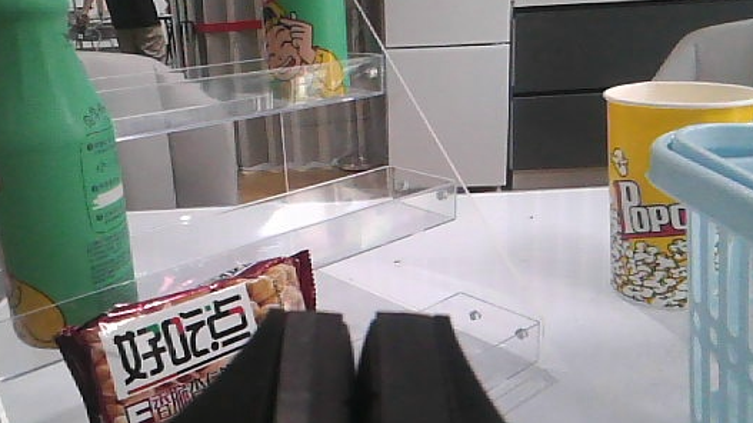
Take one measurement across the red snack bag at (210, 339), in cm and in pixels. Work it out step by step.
Physical size ≈ 13.4 cm
Endpoints: (82, 397), (314, 294)
Size in pixels = √((314 - 82)² + (397 - 294)²) = 254 px
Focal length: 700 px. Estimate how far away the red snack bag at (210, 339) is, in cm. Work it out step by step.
Depth = focal length · physical size / size in pixels = 700 · 13.4 / 254 = 36.9 cm
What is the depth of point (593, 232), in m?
0.779
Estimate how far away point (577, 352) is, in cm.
53.7
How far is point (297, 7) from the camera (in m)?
0.519
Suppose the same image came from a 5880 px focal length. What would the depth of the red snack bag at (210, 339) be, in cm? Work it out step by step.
Depth = focal length · physical size / size in pixels = 5880 · 13.4 / 254 = 310.2 cm
